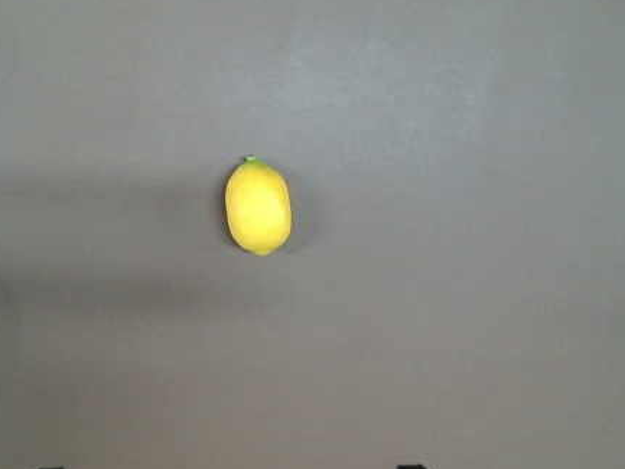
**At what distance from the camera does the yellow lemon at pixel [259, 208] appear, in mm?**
It's roughly 497 millimetres from the lens.

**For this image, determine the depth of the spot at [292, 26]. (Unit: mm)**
Around 532 millimetres.

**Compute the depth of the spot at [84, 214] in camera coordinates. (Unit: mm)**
It's about 536 millimetres away.

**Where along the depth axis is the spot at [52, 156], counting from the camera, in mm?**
That's 525 millimetres.

